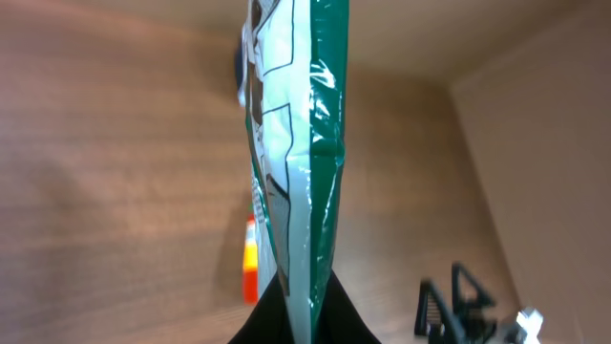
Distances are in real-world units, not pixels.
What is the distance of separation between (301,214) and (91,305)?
454mm

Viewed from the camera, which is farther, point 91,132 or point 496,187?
point 496,187

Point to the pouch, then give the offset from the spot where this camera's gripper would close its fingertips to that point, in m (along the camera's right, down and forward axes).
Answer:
(307, 143), offset (0.001, -0.040, -0.032)

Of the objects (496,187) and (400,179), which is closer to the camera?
(400,179)

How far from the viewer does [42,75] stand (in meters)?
0.441

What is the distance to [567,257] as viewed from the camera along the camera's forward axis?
2.513 ft

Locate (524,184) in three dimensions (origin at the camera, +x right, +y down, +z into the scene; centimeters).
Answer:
(59.9, 3.3, 84.4)

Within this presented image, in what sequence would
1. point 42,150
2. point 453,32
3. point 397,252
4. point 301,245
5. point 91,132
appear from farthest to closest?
point 453,32 → point 397,252 → point 91,132 → point 42,150 → point 301,245

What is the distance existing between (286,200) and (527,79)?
1.017 m

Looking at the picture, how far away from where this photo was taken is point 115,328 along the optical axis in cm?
39.4

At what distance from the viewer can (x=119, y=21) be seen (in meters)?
0.522

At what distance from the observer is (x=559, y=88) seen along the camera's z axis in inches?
30.65

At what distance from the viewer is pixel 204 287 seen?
1.517 feet

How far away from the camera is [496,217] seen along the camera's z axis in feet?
2.952

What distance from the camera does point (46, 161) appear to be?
0.412 meters

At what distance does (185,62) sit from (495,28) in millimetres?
734

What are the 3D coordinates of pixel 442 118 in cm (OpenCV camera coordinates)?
(41.2, -16.4, 93.7)

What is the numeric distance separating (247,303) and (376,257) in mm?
287
